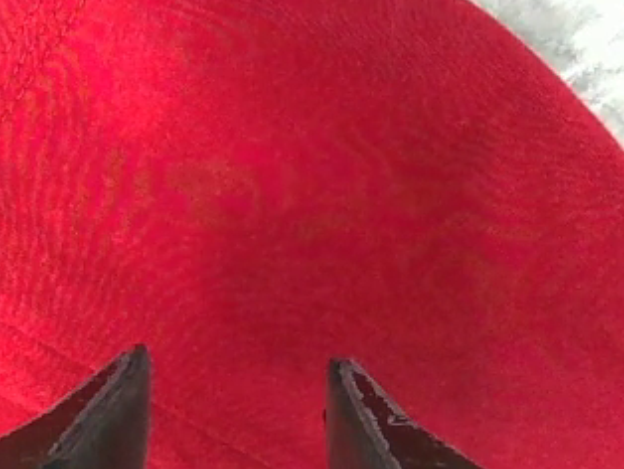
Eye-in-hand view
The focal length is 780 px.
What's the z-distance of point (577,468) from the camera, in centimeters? 20 cm
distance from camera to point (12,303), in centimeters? 17 cm
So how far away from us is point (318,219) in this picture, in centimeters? 17 cm
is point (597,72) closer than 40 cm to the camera yes
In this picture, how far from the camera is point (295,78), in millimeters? 161 mm
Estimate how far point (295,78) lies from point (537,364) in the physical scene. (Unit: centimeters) 9 cm
